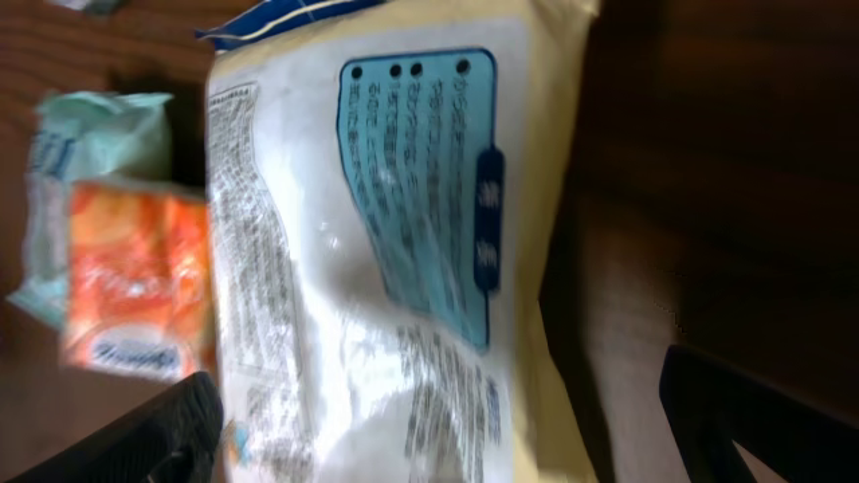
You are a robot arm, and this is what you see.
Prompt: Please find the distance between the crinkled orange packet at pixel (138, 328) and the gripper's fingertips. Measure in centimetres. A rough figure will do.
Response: about 12 cm

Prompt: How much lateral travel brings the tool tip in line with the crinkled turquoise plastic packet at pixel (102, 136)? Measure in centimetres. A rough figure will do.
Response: left by 13 cm

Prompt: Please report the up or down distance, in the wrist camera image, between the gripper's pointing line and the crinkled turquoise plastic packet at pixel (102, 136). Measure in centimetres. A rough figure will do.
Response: up by 4 cm

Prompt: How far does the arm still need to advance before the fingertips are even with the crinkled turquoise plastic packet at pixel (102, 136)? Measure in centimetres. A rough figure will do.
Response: about 10 cm

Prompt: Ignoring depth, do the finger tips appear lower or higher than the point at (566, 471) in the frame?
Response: higher

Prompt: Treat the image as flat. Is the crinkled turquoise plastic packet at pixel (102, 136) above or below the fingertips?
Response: above

